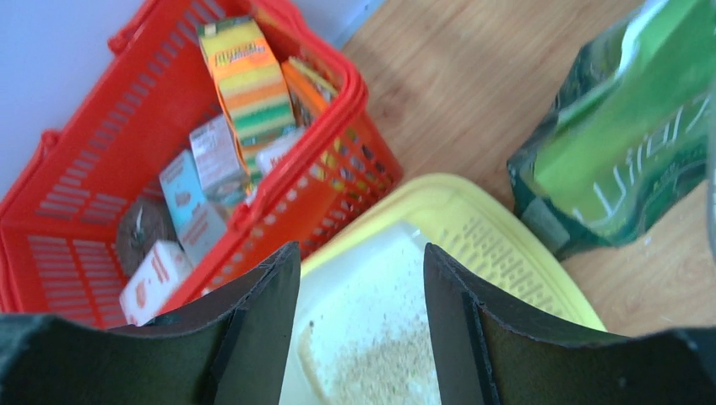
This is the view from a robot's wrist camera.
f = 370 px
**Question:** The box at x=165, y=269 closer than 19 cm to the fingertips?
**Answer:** No

